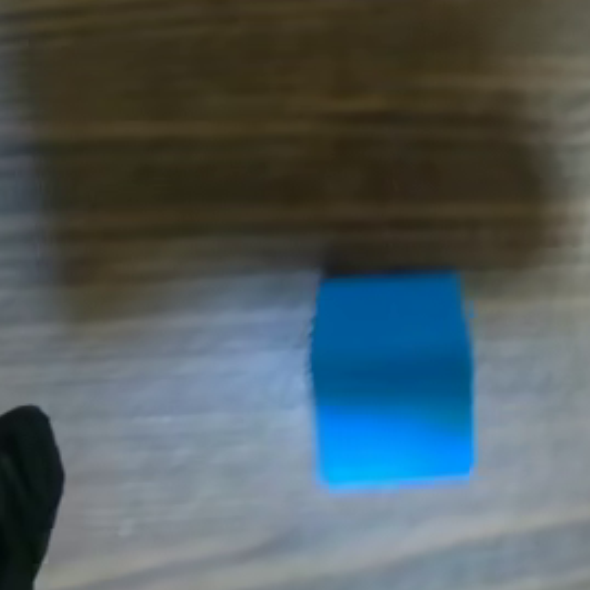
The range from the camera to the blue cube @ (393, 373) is 111 millimetres.
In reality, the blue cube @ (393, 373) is 25 millimetres wide.
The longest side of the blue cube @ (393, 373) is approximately 36 millimetres.
